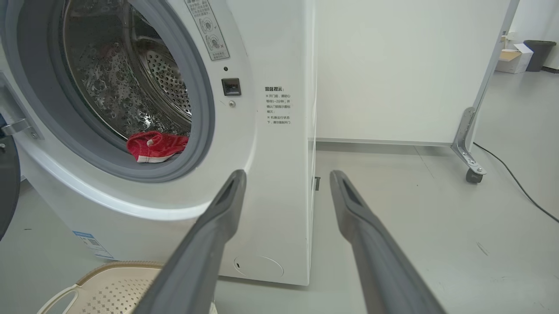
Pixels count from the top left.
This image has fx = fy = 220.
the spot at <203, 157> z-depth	319 millimetres
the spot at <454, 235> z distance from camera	564 millimetres
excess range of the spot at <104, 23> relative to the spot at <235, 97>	197 millimetres
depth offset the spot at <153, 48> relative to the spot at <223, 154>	265 millimetres
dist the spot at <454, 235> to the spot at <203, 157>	670 millimetres
